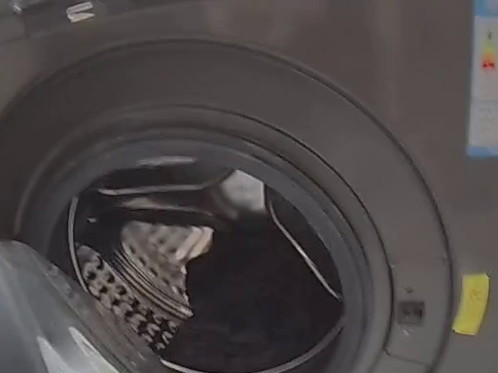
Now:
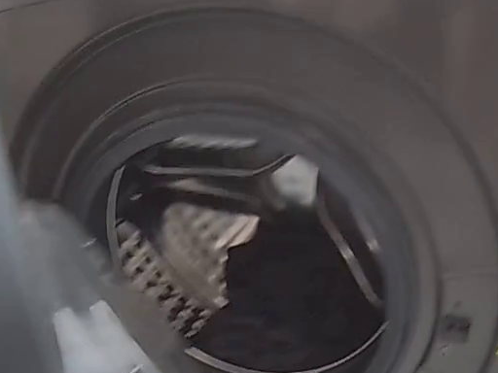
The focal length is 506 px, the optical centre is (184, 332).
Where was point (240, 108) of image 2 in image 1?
[186, 132]
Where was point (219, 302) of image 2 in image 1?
[184, 313]
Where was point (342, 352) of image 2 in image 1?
[306, 347]
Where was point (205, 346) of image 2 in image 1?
[175, 356]
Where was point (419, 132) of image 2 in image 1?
[355, 138]
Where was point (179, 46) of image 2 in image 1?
[122, 78]
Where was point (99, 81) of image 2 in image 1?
[49, 117]
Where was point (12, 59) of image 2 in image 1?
out of view
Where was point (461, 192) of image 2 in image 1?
[399, 189]
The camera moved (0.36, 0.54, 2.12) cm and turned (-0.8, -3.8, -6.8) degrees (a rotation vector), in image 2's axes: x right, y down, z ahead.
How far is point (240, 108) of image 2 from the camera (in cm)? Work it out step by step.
Match in image 1: (186, 132)
Lens distortion: too large to triangulate
Estimated depth ≈ 33.3 cm
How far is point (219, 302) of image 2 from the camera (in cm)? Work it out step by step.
Match in image 1: (184, 313)
Lens distortion: small
With the camera's turn undone = (184, 313) rotated by (0.8, 3.8, 6.8) degrees = (220, 308)
Shift in y = 308 − 302 = 6 px, too small to triangulate
Estimated depth ≈ 60.6 cm
